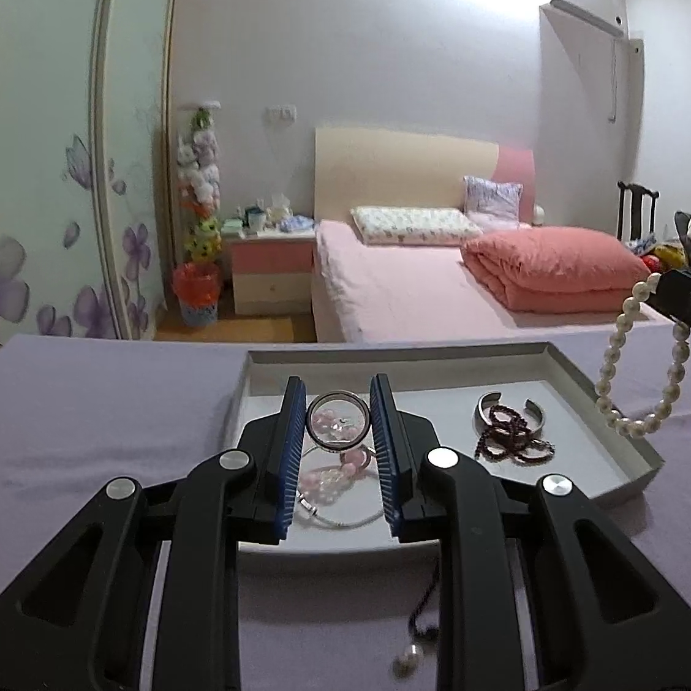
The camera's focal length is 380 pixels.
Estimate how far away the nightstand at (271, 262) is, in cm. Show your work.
True size ≈ 45.8 cm
Edges: (271, 230), (272, 314)
Size in the image = sqrt((272 - 271)^2 + (314 - 230)^2) = 84 px
Depth = focal length * true size / size in the image = 380 * 45.8 / 84 = 207.2 cm
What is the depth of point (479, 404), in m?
0.310
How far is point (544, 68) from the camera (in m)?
2.006
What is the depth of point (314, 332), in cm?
190.0
